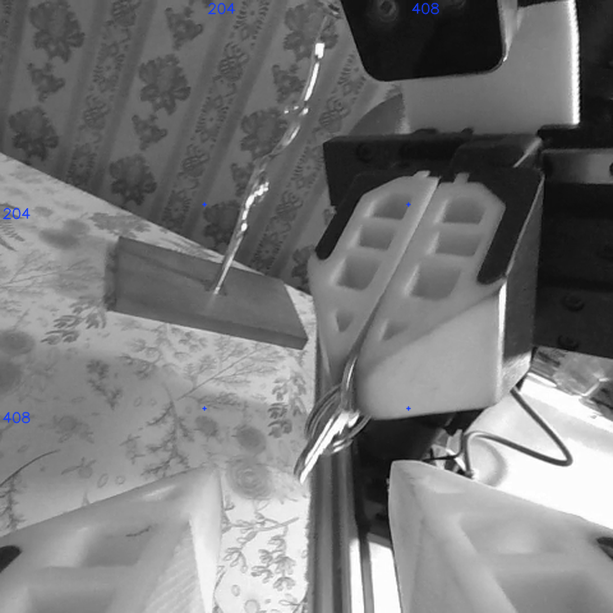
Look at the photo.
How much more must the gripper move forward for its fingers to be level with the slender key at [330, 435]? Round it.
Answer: 0.02 m
